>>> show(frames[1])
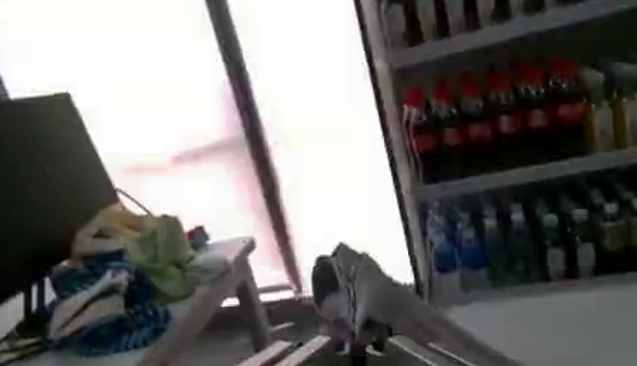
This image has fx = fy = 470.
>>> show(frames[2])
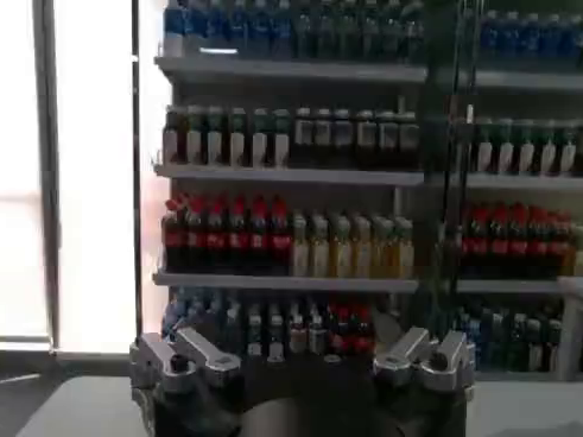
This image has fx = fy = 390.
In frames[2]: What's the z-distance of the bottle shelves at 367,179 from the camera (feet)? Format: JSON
{"value_ft": 4.3}
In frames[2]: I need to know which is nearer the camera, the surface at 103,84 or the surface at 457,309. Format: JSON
{"value": "surface at 457,309"}
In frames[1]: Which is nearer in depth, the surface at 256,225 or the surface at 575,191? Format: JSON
{"value": "surface at 575,191"}
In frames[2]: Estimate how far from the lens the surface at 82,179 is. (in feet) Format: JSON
{"value_ft": 6.1}
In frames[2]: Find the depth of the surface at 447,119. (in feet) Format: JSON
{"value_ft": 3.9}
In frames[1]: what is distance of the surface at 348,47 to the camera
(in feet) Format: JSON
{"value_ft": 6.1}
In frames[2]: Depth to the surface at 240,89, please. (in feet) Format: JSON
{"value_ft": 5.2}
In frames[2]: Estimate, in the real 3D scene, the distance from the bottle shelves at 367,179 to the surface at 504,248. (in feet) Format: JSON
{"value_ft": 1.8}
